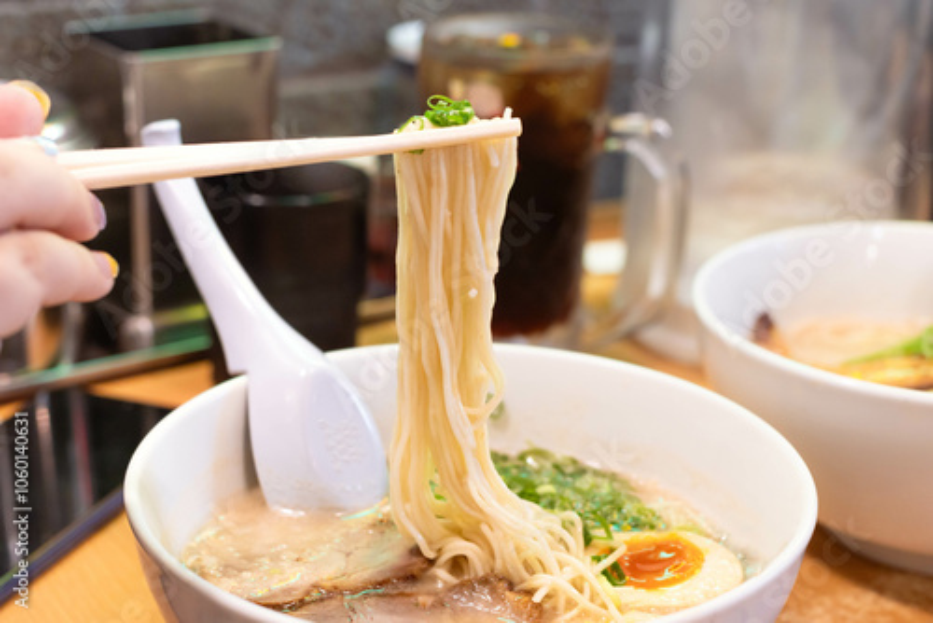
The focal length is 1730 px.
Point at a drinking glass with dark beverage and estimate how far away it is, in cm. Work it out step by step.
Position in the image: (549, 152)
Endpoints: (515, 13), (557, 342)
Size in pixels = √((557 − 515)² + (342 − 13)²) = 332 px
Physical size ≈ 14.3 cm
Depth = focal length × physical size ÷ size in pixels = 1730 × 14.3 ÷ 332 = 74.5 cm
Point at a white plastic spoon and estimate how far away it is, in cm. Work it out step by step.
Position in the image: (277, 370)
Endpoints: (142, 131), (351, 508)
Size in pixels = √((351 − 142)² + (508 − 131)²) = 431 px
Physical size ≈ 14.9 cm
Depth = focal length × physical size ÷ size in pixels = 1730 × 14.9 ÷ 431 = 59.8 cm
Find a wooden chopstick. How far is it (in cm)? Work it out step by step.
Position in the image: (256, 155)
Endpoints: (66, 166), (517, 129)
Size in pixels = √((517 − 66)² + (166 − 129)²) = 453 px
Physical size ≈ 13.1 cm
Depth = focal length × physical size ÷ size in pixels = 1730 × 13.1 ÷ 453 = 50.0 cm
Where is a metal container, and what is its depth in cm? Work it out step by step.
Position in the image: (204, 109)
Endpoints: (137, 347), (185, 12)
Size in pixels = √((185 − 137)² + (347 − 12)²) = 338 px
Physical size ≈ 15.0 cm
Depth = focal length × physical size ÷ size in pixels = 1730 × 15.0 ÷ 338 = 76.8 cm
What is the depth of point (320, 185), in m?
0.748
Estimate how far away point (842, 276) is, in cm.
72.7
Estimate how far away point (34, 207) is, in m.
0.445
